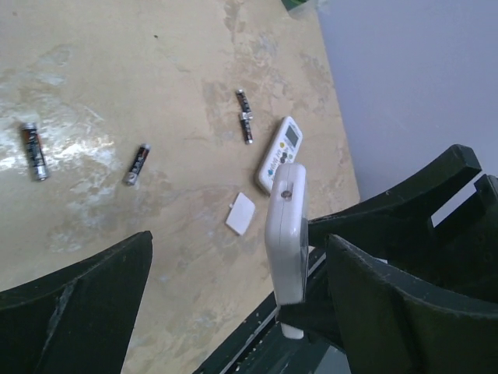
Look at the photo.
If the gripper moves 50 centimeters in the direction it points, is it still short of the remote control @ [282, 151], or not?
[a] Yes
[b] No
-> b
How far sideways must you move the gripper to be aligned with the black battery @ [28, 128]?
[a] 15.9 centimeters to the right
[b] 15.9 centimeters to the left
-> b
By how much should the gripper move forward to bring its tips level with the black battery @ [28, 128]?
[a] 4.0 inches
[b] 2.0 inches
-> a
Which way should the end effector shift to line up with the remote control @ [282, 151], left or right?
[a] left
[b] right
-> b
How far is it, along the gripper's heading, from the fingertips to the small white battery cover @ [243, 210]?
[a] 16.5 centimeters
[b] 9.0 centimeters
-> a
